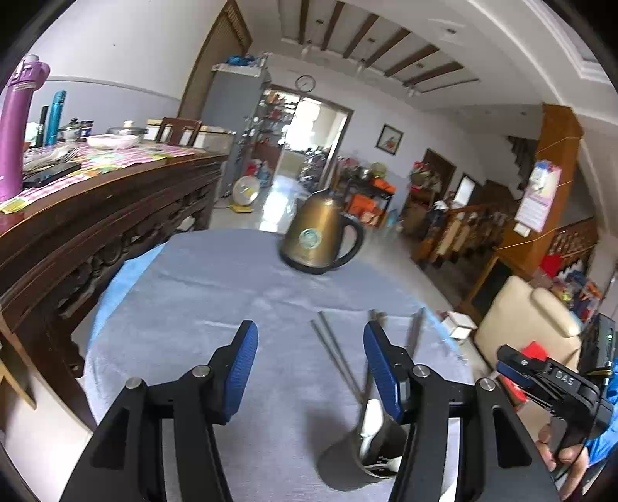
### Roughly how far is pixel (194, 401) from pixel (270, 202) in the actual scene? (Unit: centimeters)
336.7

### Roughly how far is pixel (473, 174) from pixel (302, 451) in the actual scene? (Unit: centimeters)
629.6

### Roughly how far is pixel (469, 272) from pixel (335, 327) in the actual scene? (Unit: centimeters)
294.8

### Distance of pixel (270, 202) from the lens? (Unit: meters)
3.258

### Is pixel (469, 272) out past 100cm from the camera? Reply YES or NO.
YES

